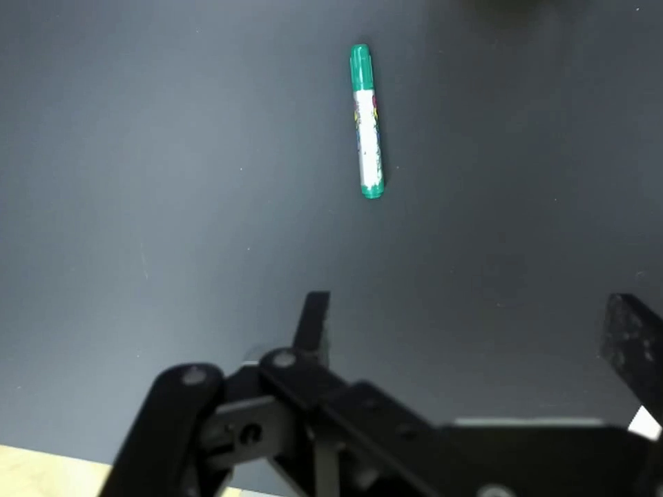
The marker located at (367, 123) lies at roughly 0.401 m from the camera.
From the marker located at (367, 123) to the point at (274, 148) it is 0.081 m.
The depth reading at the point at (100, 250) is 0.458 m.
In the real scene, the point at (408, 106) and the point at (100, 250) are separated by 0.291 m, point to point.
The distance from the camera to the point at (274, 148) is 0.426 m.
